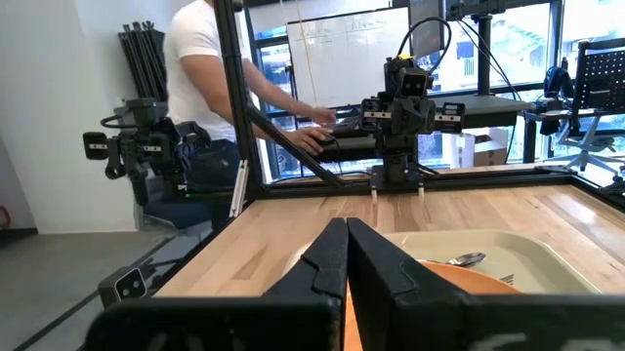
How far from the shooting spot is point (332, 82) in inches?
130.52

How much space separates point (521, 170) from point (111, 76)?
2.976 metres

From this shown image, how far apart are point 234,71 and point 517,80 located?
11.921 ft

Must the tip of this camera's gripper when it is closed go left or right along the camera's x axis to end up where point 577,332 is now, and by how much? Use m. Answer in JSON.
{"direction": "right", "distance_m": 0.019}

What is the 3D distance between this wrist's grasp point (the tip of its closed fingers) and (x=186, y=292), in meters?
0.428

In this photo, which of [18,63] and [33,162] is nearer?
[18,63]

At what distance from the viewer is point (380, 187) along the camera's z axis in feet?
2.415

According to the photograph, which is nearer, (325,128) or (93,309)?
(325,128)

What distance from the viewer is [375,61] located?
3.187 metres

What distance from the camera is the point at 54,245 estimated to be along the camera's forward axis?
9.789ft

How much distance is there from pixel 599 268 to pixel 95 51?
3167 mm

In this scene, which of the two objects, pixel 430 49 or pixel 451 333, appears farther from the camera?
pixel 430 49

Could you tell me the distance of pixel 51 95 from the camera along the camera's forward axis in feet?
8.630

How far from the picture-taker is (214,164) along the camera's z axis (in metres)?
0.920

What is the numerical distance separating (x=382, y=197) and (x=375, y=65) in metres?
2.754

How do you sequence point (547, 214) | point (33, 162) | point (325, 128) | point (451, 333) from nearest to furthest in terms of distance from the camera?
point (451, 333) → point (547, 214) → point (325, 128) → point (33, 162)

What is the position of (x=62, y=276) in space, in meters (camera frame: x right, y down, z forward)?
(-1.932, 0.753, 2.378)

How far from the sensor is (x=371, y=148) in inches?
43.28

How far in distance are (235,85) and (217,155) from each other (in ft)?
0.817

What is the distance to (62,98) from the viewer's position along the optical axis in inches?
103.32

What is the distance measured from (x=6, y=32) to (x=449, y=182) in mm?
3507

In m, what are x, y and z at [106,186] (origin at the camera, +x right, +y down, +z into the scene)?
(-1.909, 0.085, 2.848)

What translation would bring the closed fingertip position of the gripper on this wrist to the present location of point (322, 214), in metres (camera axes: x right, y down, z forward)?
(0.001, 0.061, 0.577)

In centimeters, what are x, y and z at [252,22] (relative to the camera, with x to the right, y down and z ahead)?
(-71.7, -170.4, 347.4)

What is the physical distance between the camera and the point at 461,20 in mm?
1116

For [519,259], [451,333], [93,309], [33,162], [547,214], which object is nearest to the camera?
[451,333]

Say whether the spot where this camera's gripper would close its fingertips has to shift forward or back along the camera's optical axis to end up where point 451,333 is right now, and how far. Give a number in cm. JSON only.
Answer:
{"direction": "back", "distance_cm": 7.0}
